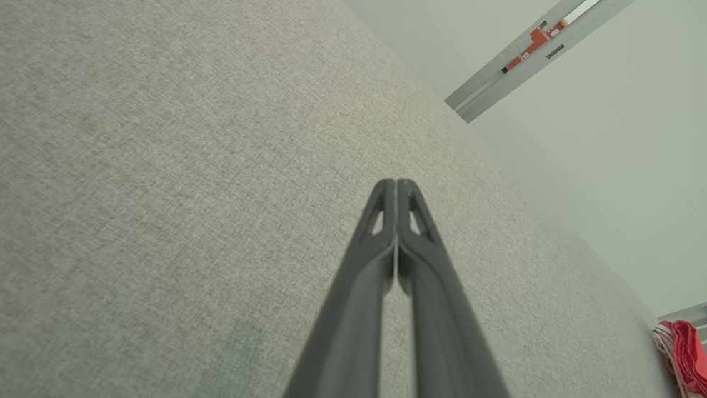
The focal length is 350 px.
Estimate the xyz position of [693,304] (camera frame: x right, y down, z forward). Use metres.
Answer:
(1.026, 0.325, 0.949)

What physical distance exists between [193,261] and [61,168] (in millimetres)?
64

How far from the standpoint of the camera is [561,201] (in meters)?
0.827

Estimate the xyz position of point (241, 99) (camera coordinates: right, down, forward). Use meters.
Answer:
(-0.068, -0.061, 0.213)

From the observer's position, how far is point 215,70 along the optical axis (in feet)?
0.698

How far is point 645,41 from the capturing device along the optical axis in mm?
557

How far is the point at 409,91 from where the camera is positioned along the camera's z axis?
36.5 cm

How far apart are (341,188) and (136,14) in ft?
0.513

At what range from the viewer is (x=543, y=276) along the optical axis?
0.337 metres

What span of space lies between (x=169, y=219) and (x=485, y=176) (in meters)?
0.310

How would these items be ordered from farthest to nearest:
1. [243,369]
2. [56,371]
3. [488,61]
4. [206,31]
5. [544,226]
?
[488,61], [544,226], [206,31], [243,369], [56,371]

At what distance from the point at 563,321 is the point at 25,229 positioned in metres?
0.382

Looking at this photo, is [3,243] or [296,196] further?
[296,196]

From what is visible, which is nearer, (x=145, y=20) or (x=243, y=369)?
(x=243, y=369)

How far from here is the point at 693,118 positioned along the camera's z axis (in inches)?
24.29

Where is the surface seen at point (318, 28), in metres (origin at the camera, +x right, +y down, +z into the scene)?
(-0.032, -0.158, 0.311)

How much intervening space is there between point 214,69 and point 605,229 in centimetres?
99.2

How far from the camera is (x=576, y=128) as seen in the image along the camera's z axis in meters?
0.698

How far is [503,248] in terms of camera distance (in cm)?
31.4

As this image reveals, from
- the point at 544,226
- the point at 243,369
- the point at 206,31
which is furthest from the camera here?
the point at 544,226

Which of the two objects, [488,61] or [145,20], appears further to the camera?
[488,61]

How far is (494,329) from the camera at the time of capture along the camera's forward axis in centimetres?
25.4

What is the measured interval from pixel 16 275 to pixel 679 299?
140.5 centimetres
